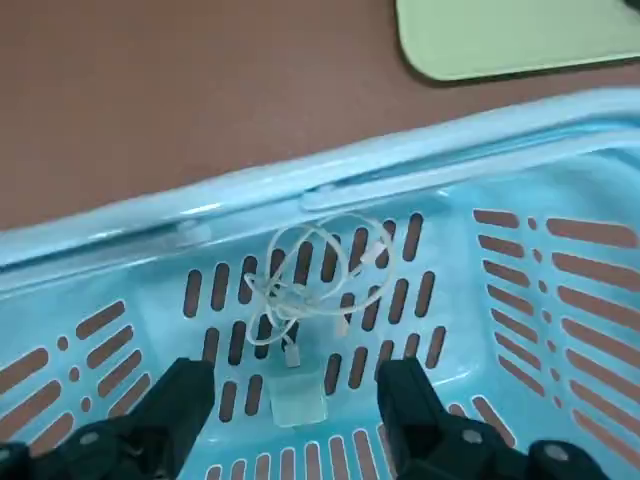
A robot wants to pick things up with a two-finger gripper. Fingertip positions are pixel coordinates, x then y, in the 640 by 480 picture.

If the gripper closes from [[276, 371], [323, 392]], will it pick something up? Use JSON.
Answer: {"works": false, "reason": "too_narrow"}

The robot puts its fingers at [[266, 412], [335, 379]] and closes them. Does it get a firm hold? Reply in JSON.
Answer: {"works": true}

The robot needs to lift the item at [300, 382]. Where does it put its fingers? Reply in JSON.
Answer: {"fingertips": [[251, 365], [334, 354]]}

